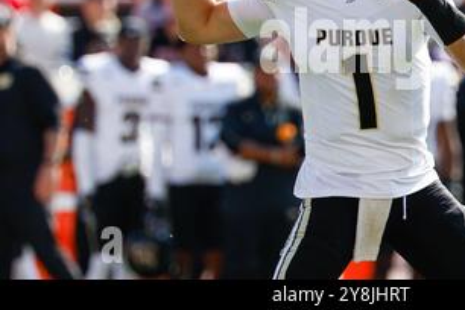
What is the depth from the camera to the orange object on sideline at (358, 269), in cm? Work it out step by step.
Edge pixels: (341, 274), (375, 274)
Physical size across the view ≈ 17.9 cm
Apparent size = 375 − 341 = 34 px
Focal length ≈ 3640 px
Distance = focal length × physical size / apparent size = 3640 × 17.9 / 34 = 1916.4 cm
